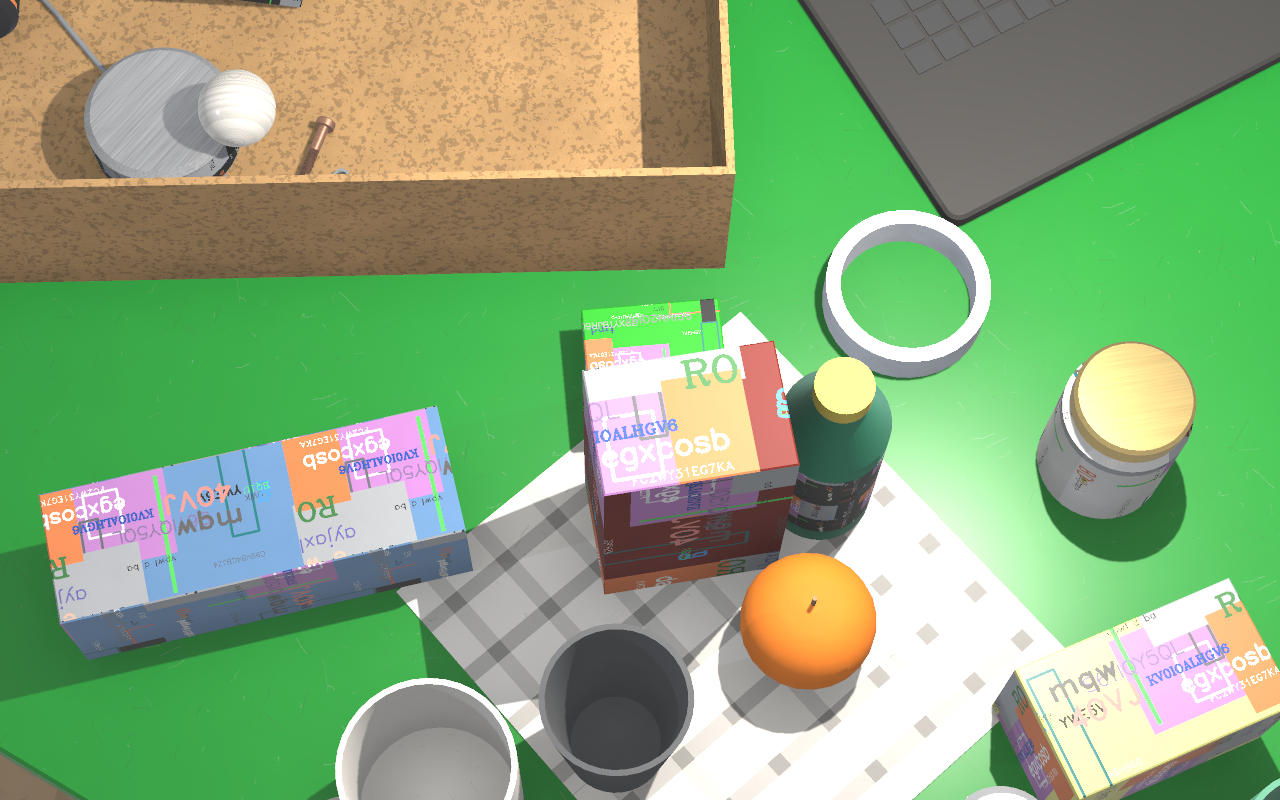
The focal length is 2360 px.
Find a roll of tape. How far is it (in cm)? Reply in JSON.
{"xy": [927, 236], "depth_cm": 134.3}
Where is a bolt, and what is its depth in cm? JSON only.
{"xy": [317, 143], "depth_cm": 136.0}
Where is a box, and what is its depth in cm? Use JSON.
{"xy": [688, 465], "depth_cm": 112.7}
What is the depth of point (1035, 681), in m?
1.18
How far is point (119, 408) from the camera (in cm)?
131.3
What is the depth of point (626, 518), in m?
1.16
